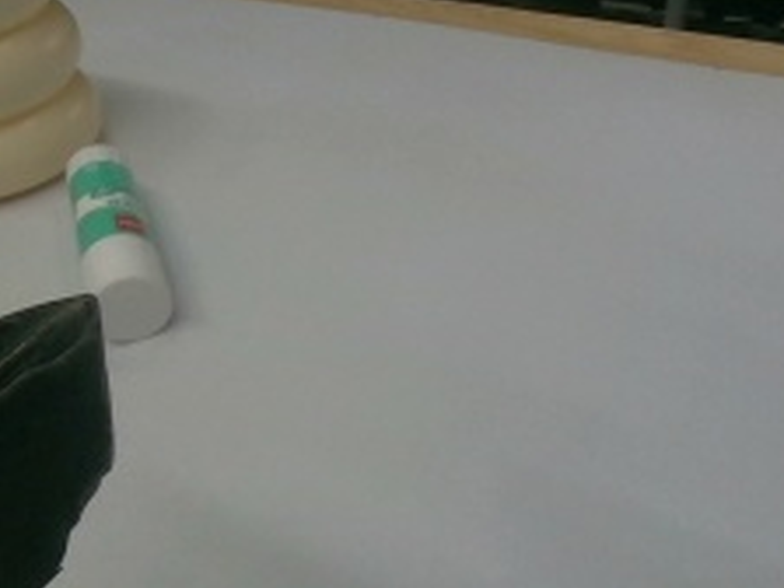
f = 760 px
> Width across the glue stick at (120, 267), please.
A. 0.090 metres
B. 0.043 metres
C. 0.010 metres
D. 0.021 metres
D
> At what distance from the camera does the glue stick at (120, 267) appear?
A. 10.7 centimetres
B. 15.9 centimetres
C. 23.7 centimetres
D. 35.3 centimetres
C
